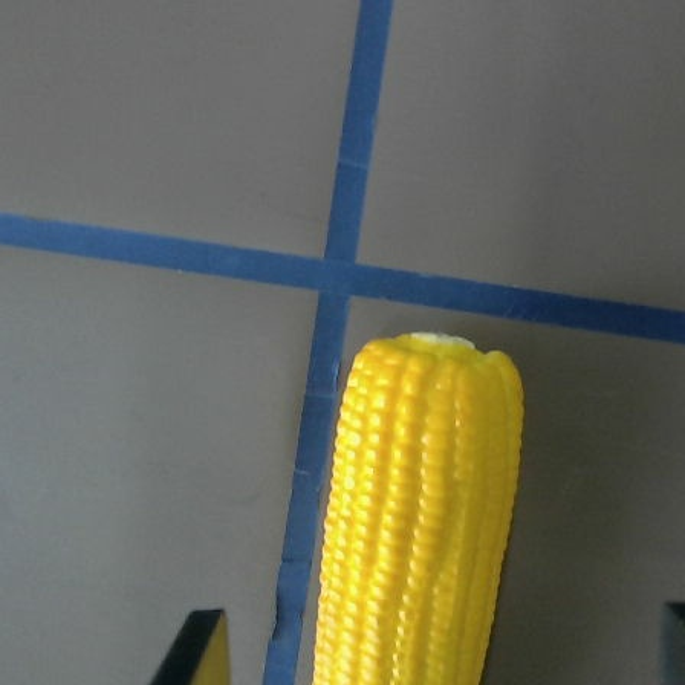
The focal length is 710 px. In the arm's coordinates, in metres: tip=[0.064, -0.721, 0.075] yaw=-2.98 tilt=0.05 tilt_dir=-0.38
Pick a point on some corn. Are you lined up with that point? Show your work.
Corn: at (428, 436)
Going straight down, the gripper lands at: (435, 582)
Offset right in the picture ~ -0.002 m
Offset up in the picture ~ 0.039 m
Picture right, in the arm's axes = (cos(yaw), sin(yaw)) = (cos(-2.98), sin(-2.98)) = (-0.987, -0.161)
Picture up, in the arm's axes = (-sin(yaw), cos(yaw)) = (0.161, -0.987)
Move = offset right * picture right + offset up * picture up = -0.002 * (-0.987, -0.161) + 0.039 * (0.161, -0.987) = (0.008, -0.038) m
New position = tip + move = (0.064, -0.721) + (0.008, -0.038) = (0.072, -0.759) m
Length of the move = sqrt(0.008**2 + (-0.038)**2) = 0.039 m
Lined up (within 0.02 m)? 0.039 >= 0.02, so no
